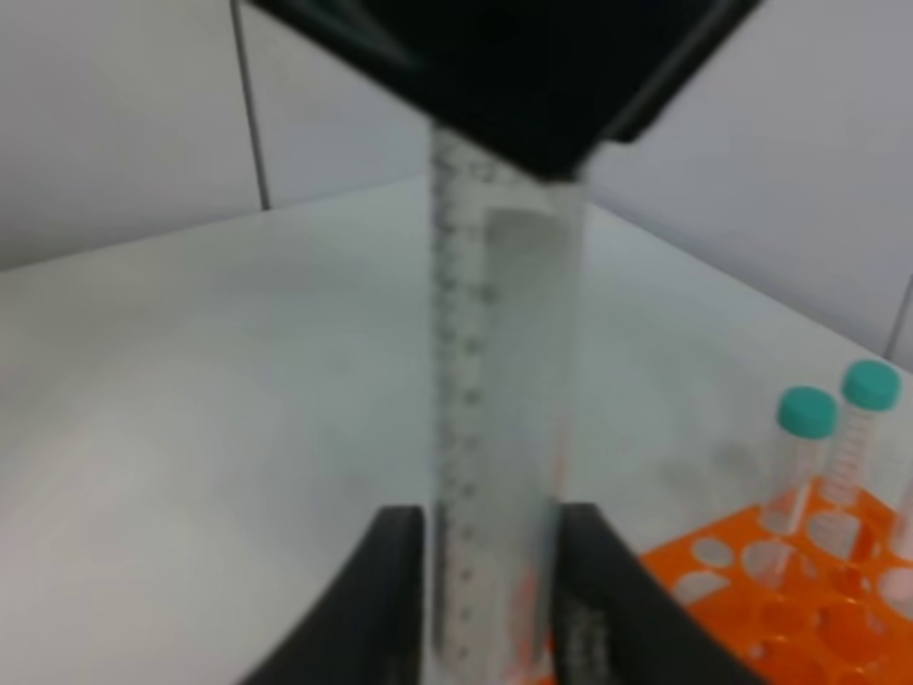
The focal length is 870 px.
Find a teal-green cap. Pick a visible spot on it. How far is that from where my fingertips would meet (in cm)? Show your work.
Where the fingertips would meet: at (477, 560), depth ≈ 12.0 cm
Teal-green cap: at (870, 381), depth ≈ 34.6 cm
Ahead = object depth - fingertip depth = 34.6 - 12.0 = 22.6 cm
Right of the fingertips ≈ 15.9 cm
Down from the fingertips ≈ -1.5 cm
Total distance = sqrt(ahead^2 + right^2 + down^2) = sqrt(22.6^2 + 15.9^2 + (-1.5)^2) = 27.7 cm
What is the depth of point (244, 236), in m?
0.666
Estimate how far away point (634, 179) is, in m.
0.716
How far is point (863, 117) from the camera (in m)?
0.534
